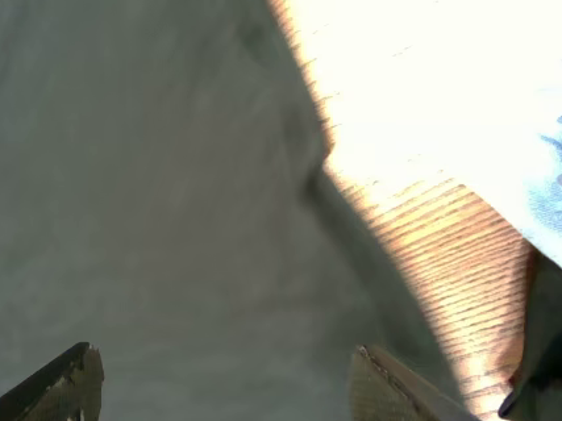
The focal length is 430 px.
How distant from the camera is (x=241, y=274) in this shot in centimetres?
23.1

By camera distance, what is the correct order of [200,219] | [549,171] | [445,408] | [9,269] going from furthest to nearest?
1. [9,269]
2. [200,219]
3. [549,171]
4. [445,408]

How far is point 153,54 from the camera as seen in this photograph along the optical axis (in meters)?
0.227

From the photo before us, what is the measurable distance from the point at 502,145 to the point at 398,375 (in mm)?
123

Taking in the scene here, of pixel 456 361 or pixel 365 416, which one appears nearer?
pixel 365 416

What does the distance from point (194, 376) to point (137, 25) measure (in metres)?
0.210

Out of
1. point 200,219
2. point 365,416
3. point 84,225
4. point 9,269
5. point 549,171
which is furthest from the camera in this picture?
point 9,269

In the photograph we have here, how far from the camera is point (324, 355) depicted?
0.224m

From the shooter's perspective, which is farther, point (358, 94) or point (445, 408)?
point (358, 94)

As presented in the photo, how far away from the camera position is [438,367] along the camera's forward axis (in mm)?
207

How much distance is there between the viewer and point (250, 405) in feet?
0.810

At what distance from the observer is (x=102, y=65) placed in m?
0.240

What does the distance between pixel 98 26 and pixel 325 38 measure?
0.136 meters

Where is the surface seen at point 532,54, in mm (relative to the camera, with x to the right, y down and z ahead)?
(89, -56, 165)

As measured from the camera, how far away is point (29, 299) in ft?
0.992

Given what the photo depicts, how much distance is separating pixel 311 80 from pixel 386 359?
0.146m

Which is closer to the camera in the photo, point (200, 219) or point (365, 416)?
point (365, 416)

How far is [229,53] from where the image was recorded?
211 mm

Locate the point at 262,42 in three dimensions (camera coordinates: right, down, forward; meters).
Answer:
(-0.009, -0.081, 0.205)

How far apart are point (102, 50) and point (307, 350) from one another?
205 millimetres

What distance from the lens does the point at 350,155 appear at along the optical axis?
0.661 ft

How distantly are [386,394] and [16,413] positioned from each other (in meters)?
0.061

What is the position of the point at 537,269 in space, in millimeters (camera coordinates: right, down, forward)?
(99, 23, 180)
